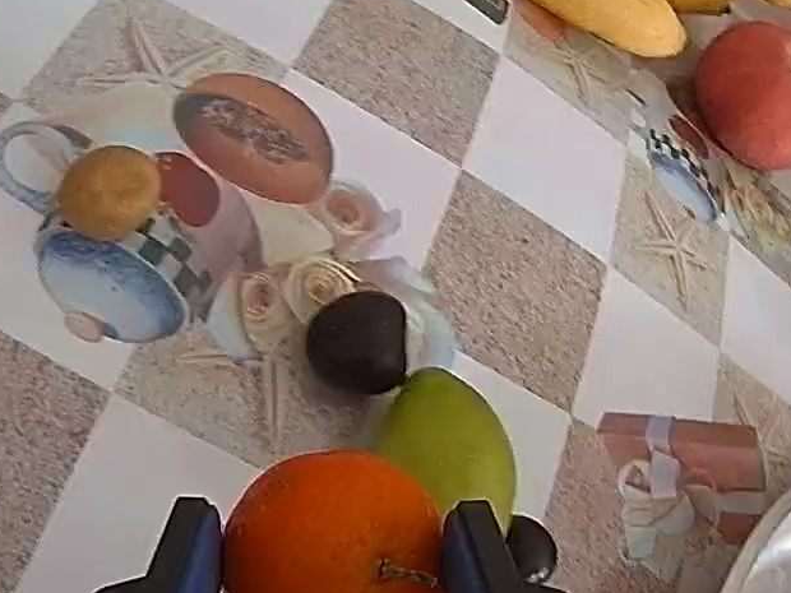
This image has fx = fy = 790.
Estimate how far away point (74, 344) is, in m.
0.20
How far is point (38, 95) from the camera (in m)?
0.22
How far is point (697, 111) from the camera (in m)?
0.35
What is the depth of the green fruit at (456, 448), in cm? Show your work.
Actual size ≈ 4.2 cm
Endpoints: (396, 394), (514, 501)
Size in pixels = √((514 - 396)² + (501 - 394)²) = 159 px
Depth = focal length × actual size / size in pixels = 790 × 4.2 / 159 = 20.9 cm
